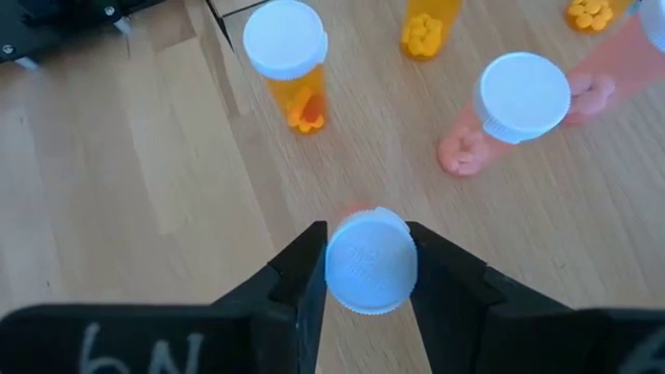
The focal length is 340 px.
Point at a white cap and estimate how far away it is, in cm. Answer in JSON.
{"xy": [285, 36], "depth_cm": 10.4}
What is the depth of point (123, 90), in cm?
34.6
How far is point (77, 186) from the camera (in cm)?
32.3
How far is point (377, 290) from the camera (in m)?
0.085
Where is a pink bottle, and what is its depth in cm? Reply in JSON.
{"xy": [515, 109], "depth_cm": 9.3}
